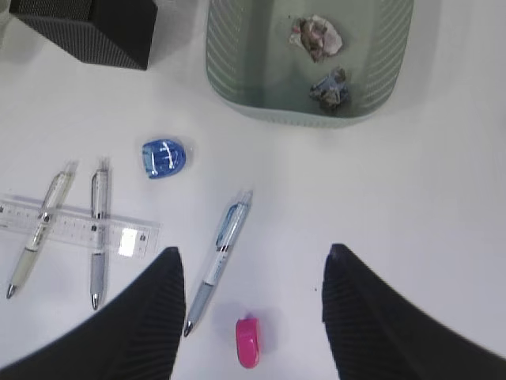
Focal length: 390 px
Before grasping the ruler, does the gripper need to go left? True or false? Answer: True.
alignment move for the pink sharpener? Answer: Left: 0 in / down: 8 in.
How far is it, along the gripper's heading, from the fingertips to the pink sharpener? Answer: Roughly 6 in.
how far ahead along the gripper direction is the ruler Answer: Roughly 9 in.
